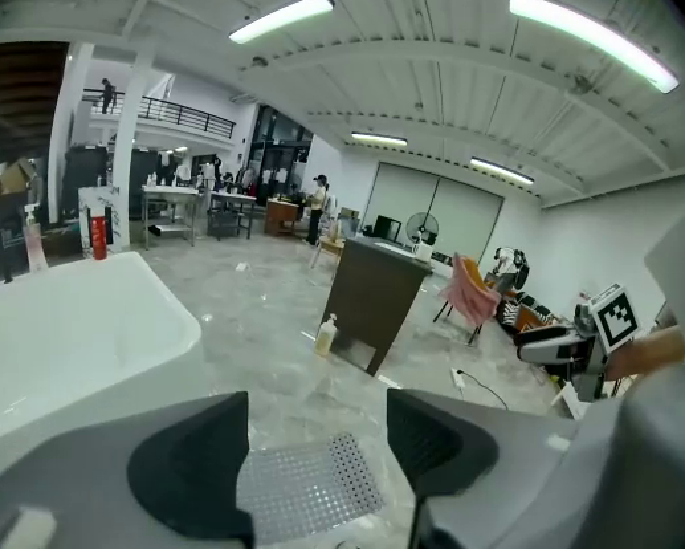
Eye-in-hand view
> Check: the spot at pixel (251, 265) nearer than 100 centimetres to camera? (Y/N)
N
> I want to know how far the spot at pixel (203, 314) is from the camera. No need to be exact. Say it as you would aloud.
one hundred twenty-three centimetres
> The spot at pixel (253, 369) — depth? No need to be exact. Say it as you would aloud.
ninety-six centimetres
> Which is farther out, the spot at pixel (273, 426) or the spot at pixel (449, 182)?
the spot at pixel (449, 182)
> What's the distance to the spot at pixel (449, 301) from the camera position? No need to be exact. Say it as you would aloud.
two hundred twenty-seven centimetres
